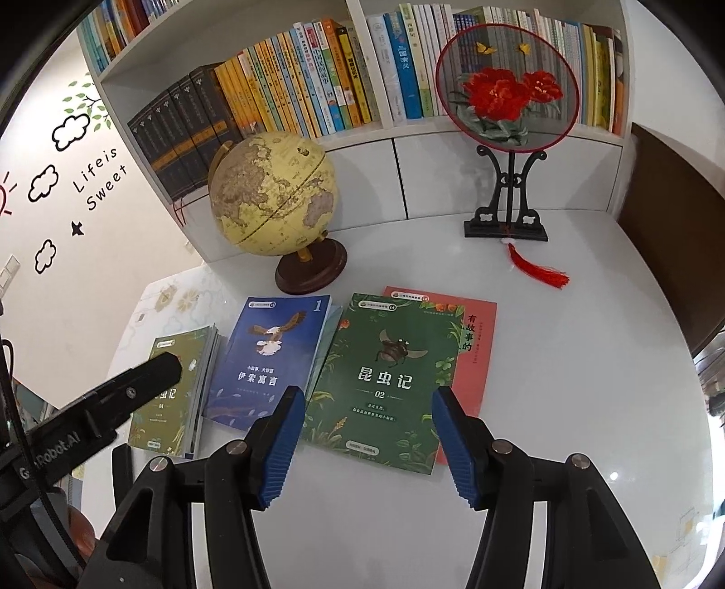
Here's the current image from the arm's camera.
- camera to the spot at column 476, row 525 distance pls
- 0.213 meters.
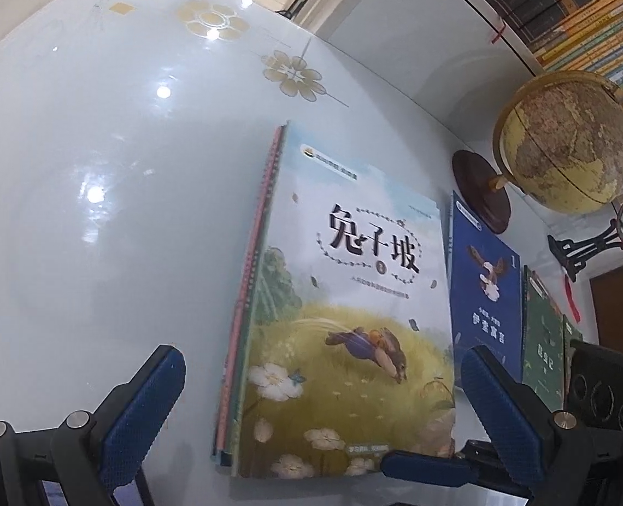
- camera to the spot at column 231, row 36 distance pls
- 0.292 meters.
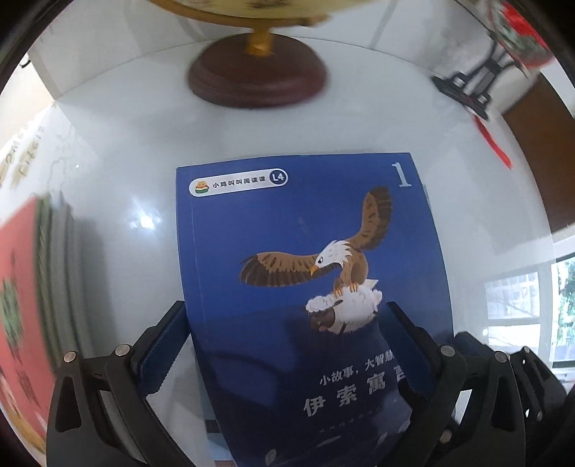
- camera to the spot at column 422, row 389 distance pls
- 0.054 meters.
